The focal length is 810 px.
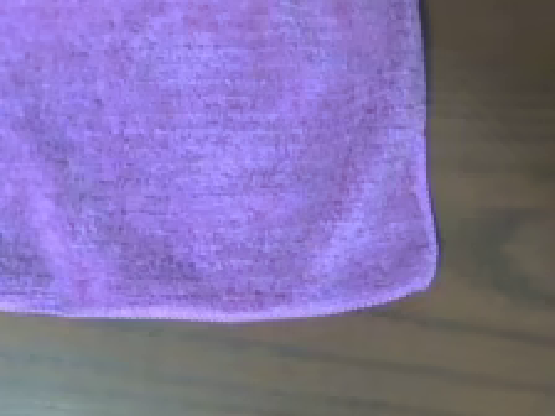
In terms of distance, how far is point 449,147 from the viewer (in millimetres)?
362

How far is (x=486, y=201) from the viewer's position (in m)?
0.36

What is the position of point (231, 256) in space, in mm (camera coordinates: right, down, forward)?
(-20, 21, 349)

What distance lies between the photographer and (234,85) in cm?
36.3

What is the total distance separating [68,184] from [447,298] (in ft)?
0.57

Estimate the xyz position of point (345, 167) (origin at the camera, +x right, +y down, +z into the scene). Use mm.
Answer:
(29, -18, 355)

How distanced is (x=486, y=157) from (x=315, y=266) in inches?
3.58

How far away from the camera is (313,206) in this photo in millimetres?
352

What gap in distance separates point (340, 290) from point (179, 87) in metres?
0.12

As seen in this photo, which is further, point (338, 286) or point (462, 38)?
point (462, 38)

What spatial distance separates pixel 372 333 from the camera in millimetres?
348

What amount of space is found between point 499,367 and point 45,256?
201 mm

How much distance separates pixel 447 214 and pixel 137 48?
158 mm

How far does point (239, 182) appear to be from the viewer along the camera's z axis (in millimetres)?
356

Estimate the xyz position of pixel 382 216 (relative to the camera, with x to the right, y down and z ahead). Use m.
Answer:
(0.045, 0.004, 0.352)

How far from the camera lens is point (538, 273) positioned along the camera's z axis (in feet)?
1.16

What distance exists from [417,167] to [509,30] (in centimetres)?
7.7

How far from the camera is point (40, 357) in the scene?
0.34 m

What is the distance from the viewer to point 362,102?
0.36 m

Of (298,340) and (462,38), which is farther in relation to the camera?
(462,38)
